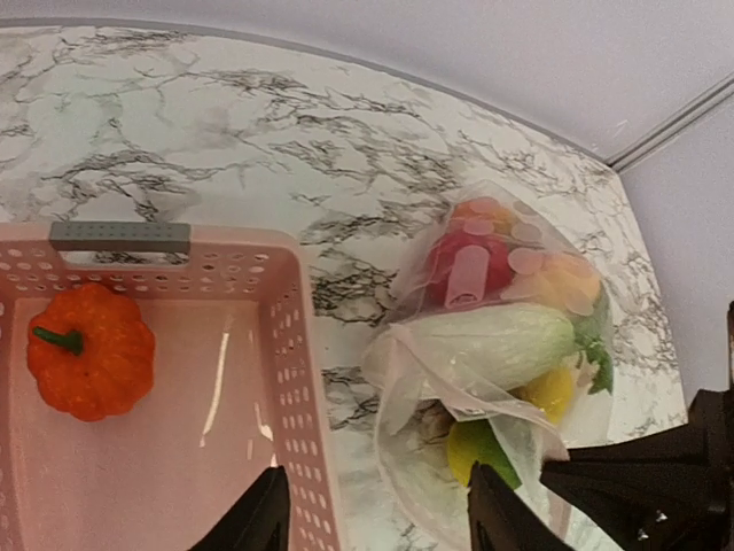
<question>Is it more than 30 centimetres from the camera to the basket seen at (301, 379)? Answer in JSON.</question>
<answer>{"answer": false}</answer>
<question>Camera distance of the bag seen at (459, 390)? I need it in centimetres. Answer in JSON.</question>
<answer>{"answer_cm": 19.3}</answer>
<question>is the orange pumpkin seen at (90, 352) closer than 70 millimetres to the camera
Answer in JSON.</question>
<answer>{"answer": false}</answer>
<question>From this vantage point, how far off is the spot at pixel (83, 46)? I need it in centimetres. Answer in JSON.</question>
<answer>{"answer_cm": 27.3}</answer>
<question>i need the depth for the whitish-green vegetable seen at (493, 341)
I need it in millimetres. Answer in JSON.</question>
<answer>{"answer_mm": 214}</answer>
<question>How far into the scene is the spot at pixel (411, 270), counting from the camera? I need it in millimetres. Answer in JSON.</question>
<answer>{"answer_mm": 348}</answer>
